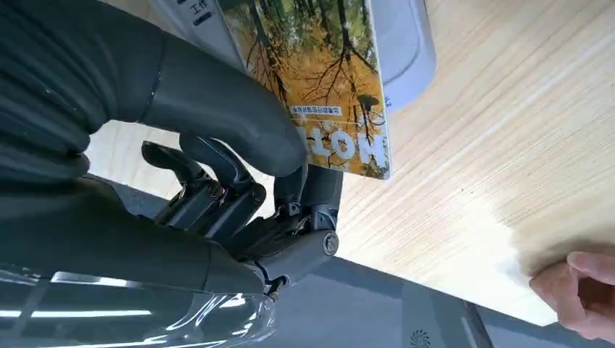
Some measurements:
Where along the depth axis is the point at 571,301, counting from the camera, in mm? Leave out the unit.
295
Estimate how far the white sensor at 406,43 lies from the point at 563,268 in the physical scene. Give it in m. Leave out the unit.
0.322
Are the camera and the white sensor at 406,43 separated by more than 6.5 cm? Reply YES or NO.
YES
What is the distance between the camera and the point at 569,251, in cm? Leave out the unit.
31.1
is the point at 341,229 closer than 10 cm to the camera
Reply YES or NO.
NO
